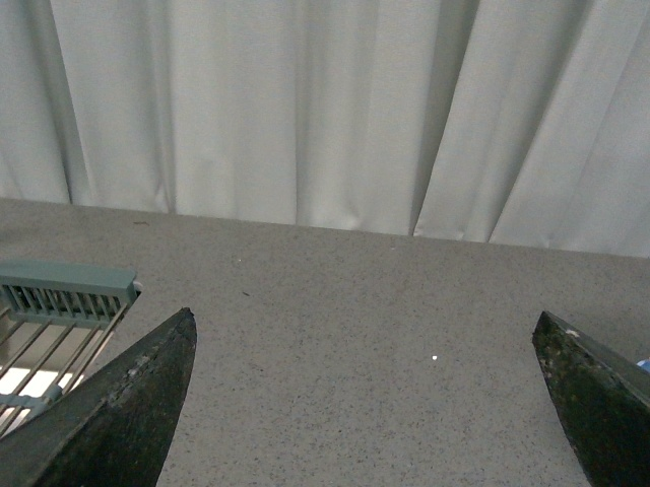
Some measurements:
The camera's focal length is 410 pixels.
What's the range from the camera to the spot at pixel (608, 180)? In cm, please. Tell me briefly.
The spot at pixel (608, 180) lies at roughly 59.5 cm from the camera.
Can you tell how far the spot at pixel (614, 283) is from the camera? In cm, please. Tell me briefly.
In camera coordinates, the spot at pixel (614, 283) has a depth of 60.2 cm.
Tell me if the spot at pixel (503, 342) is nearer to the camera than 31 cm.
no
